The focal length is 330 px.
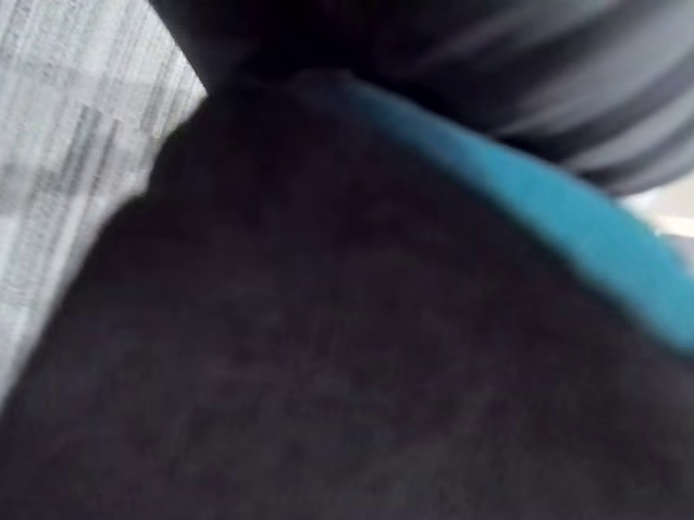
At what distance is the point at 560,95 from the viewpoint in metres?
0.069

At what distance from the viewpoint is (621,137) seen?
0.076 m

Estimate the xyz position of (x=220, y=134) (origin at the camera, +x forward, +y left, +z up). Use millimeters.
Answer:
(79, 30, 29)

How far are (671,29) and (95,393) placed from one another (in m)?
0.126

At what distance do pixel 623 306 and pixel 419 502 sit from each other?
0.167 ft

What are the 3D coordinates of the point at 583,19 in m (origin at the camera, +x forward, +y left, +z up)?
(0.062, -0.045, 0.045)

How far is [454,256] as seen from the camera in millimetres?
63

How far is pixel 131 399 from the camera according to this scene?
4.9 cm

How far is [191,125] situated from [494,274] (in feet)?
0.255

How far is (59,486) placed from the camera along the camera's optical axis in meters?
0.043

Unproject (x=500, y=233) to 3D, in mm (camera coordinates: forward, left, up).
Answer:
(66, -31, 5)

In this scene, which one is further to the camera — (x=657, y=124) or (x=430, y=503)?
(x=657, y=124)

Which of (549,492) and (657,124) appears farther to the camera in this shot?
(657,124)

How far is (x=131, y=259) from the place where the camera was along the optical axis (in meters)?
0.062

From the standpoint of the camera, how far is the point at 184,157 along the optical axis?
7.6cm

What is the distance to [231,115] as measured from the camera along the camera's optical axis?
0.082 m

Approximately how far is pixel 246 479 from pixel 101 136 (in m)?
0.598

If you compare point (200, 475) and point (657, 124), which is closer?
point (200, 475)

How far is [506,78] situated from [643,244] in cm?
4.4

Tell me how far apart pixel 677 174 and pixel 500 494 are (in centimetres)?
11.8

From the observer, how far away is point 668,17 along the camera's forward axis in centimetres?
7.4
